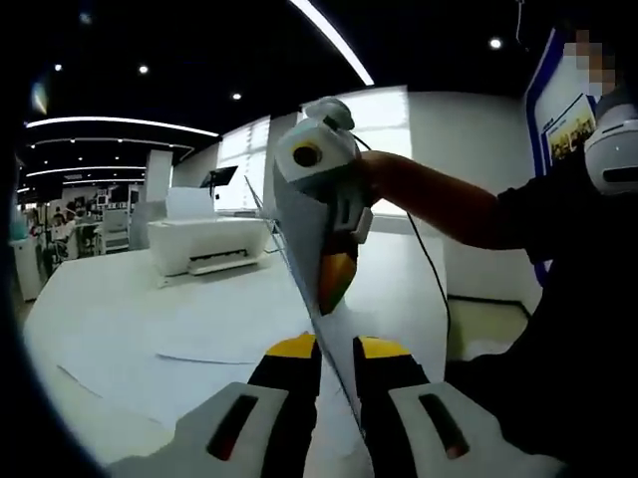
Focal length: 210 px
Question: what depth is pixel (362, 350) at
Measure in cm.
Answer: 8.7 cm.

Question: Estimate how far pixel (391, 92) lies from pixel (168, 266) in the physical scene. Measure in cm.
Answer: 303.8 cm.

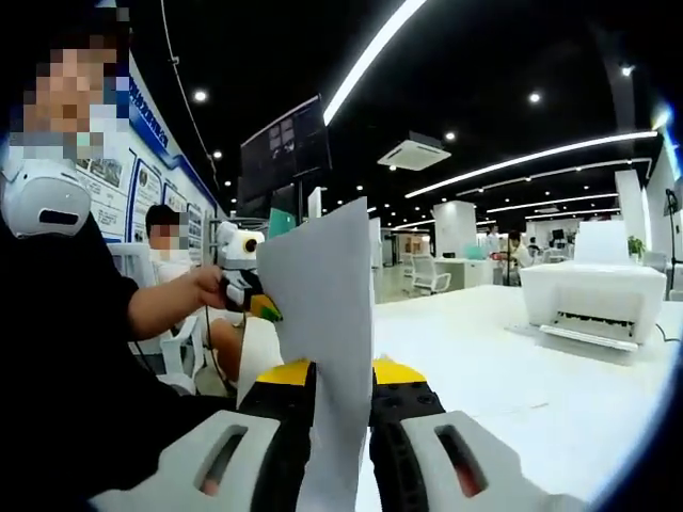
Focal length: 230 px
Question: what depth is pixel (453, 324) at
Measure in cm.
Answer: 51.6 cm.

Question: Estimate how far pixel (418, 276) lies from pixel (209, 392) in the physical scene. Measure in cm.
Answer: 333.5 cm.

